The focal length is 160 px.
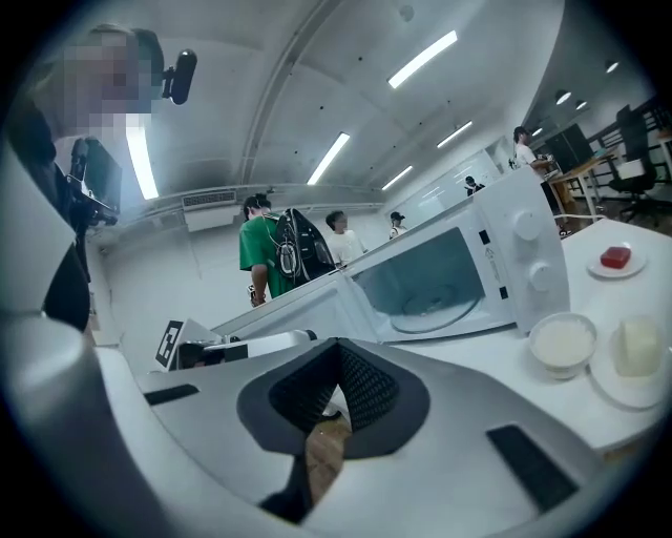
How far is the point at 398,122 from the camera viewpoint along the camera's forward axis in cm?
285.2

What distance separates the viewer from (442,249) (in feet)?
1.504

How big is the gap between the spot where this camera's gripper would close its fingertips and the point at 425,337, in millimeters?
312

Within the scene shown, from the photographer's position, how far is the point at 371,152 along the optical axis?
3.729 m

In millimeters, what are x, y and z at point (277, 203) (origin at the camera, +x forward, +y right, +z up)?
(3304, -1378, 1386)

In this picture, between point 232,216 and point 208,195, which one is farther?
point 232,216

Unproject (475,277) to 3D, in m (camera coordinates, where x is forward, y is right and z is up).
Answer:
(0.380, 0.398, -0.038)

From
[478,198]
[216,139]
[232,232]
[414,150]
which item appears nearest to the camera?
[478,198]

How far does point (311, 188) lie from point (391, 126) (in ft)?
8.321

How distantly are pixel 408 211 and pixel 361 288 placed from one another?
5312mm

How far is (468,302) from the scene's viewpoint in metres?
0.295

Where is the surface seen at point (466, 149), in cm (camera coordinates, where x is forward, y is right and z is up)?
(324.6, 370.9, 335.5)

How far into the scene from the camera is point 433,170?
13.457 ft

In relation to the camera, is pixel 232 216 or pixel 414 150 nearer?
pixel 232 216

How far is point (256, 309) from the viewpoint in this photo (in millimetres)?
274

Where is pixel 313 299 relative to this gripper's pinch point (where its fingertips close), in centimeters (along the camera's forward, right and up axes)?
(24.5, -5.1, -2.6)

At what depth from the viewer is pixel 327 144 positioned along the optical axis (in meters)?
2.938

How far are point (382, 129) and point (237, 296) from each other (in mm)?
4814

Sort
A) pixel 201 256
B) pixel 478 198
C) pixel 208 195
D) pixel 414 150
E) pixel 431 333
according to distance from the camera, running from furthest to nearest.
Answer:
pixel 414 150 → pixel 201 256 → pixel 208 195 → pixel 431 333 → pixel 478 198

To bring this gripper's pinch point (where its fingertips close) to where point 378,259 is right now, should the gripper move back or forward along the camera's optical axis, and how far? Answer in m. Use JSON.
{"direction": "forward", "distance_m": 0.236}

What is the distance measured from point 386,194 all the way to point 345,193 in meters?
1.765

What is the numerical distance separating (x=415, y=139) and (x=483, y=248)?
210.99 inches

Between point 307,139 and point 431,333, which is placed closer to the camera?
point 431,333

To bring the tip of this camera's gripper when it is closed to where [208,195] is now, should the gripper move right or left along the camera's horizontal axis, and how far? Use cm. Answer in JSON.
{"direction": "left", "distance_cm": 212.0}

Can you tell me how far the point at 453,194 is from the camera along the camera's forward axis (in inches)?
151.16

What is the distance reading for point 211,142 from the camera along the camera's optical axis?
1533 millimetres

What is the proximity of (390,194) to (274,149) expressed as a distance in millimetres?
4150
